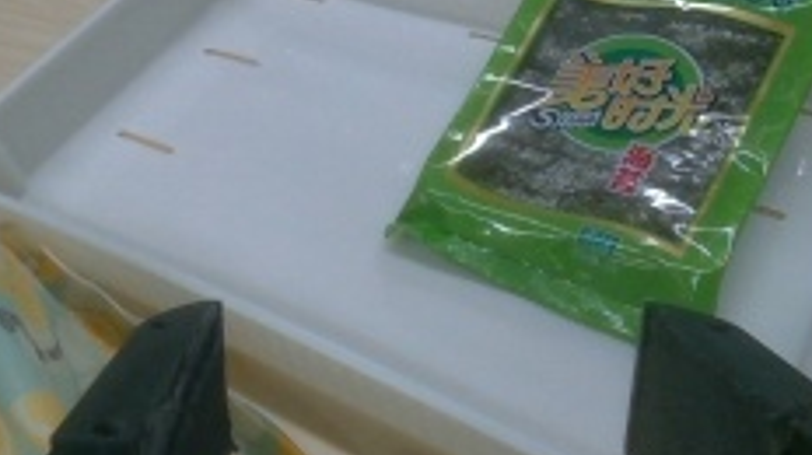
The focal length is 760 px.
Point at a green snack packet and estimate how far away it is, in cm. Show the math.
Location: (603, 152)
Endpoints: (504, 35), (769, 171)
Apparent size = sqrt((769 - 504)^2 + (171 - 35)^2) = 298 px
Physical size: about 10.6 cm
Distance = focal length * physical size / apparent size = 760 * 10.6 / 298 = 27.0 cm
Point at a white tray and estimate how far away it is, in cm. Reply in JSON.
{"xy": [197, 152], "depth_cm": 32.7}
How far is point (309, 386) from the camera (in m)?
0.249
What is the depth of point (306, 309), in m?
0.271
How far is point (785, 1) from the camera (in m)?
0.254
